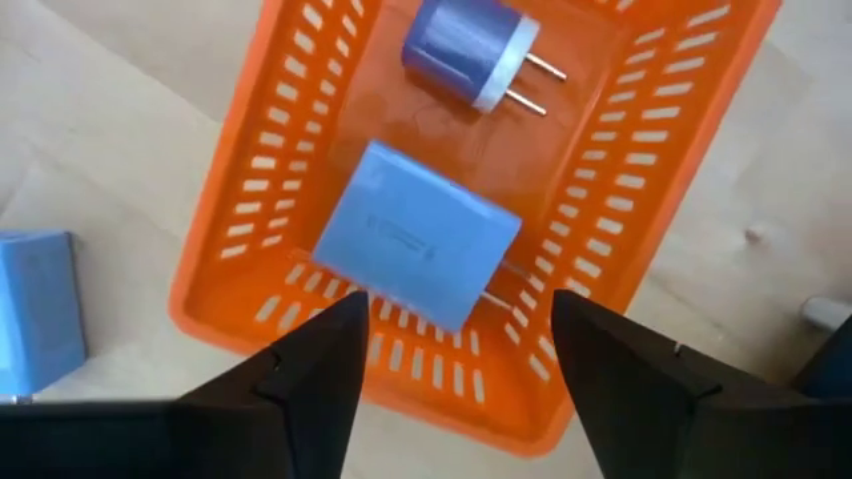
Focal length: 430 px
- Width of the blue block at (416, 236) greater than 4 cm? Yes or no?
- yes
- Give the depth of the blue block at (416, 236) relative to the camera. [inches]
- approx. 5.0 in
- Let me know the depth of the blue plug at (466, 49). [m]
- approx. 0.122 m
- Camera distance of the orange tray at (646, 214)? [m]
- approx. 0.109 m
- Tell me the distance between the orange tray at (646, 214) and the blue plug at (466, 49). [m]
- approx. 0.066 m
